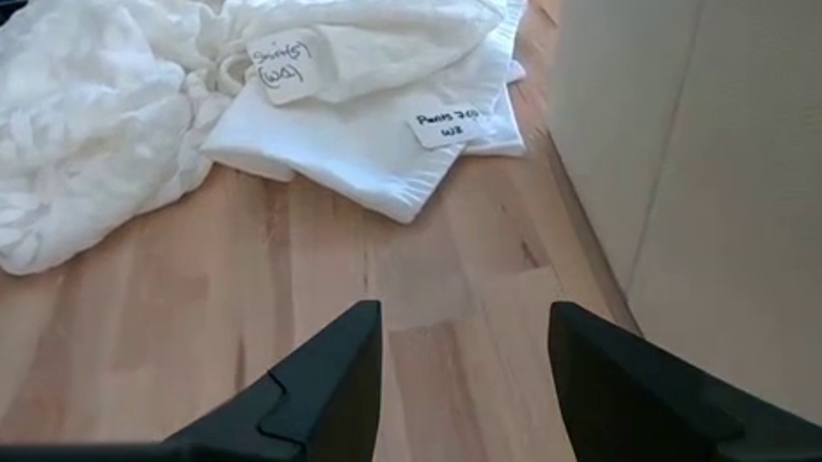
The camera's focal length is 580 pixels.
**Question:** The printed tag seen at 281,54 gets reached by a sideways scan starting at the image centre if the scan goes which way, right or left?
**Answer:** left

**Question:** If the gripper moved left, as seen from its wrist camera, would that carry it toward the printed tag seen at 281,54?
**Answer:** yes

